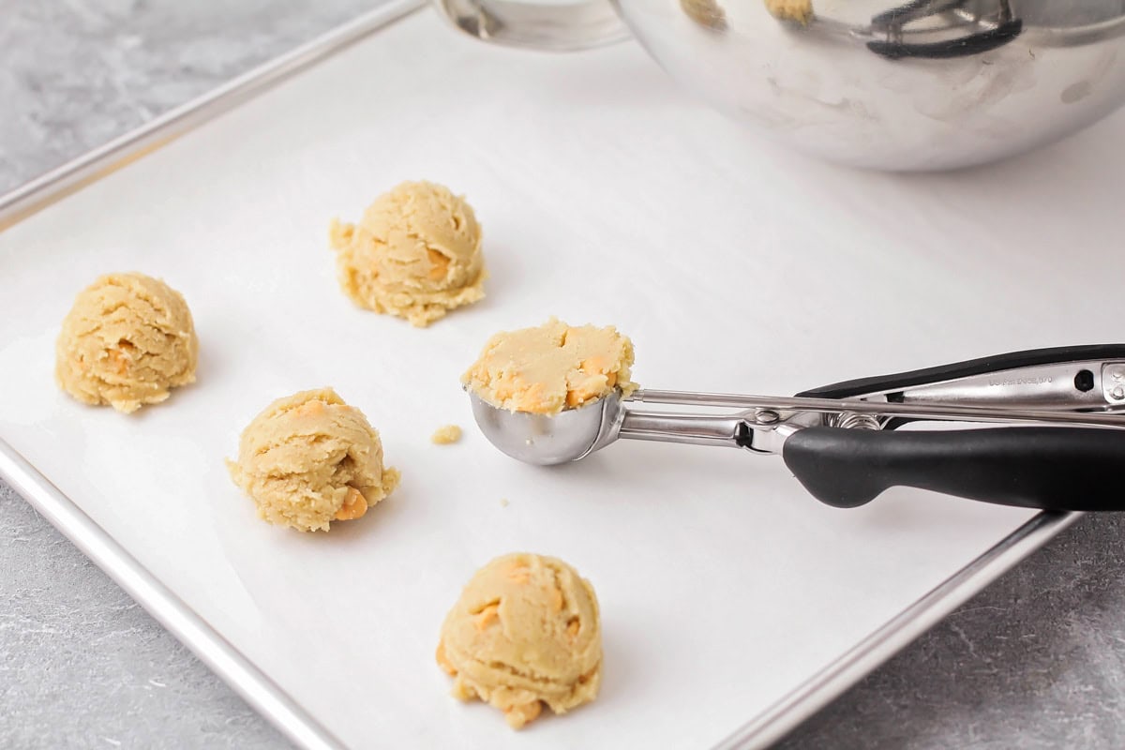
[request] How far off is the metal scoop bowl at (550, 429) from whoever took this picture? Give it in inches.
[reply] 21.4 inches.
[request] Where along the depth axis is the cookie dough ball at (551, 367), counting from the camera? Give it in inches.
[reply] 21.6 inches.
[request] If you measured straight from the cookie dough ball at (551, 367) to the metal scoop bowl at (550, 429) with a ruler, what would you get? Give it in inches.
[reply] 0.7 inches.
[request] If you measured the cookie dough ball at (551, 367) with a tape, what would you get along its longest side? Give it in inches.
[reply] 1.9 inches.
